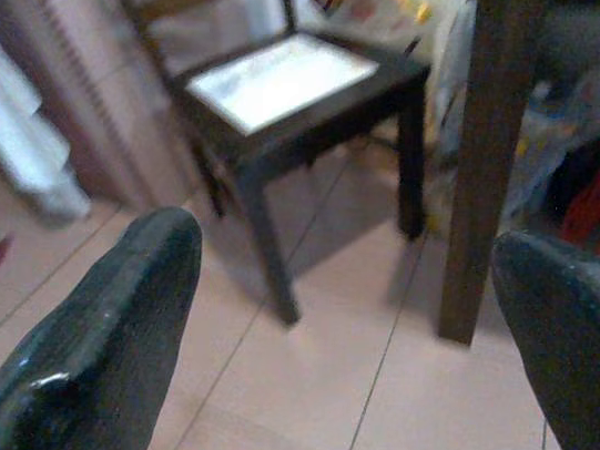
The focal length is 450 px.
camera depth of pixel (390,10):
92.7 centimeters
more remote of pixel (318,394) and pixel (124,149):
pixel (124,149)
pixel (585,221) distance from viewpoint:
80.5 centimeters
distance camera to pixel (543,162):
79.1 centimeters
